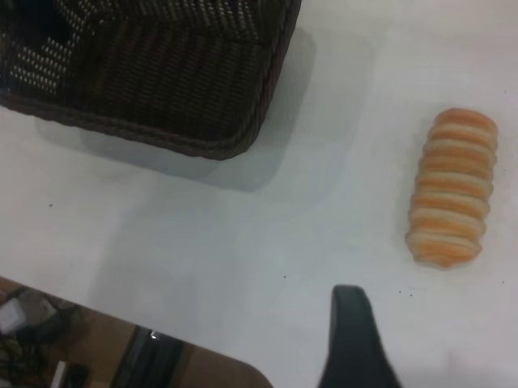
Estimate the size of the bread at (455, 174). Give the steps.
Actual size ≈ 14.6 cm
Endpoints: (437, 266), (469, 110)
Size in the image = √((469 − 437)² + (266 − 110)²) = 159 px
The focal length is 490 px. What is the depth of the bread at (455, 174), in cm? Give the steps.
Distance = focal length × actual size / size in the image = 490 × 14.6 / 159 = 45.0 cm
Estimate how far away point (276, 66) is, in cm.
44.7
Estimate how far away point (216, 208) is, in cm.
51.6
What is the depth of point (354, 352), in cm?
9.3
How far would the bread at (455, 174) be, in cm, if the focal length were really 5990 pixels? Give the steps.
Distance = focal length × actual size / size in the image = 5990 × 14.6 / 159 = 550.0 cm
